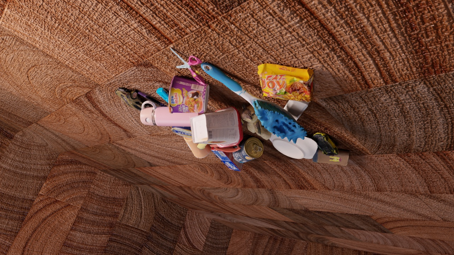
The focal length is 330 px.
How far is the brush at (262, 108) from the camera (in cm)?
83.5
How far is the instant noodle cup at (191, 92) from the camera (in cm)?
91.2
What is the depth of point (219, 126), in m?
0.891
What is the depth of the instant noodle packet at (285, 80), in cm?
77.1
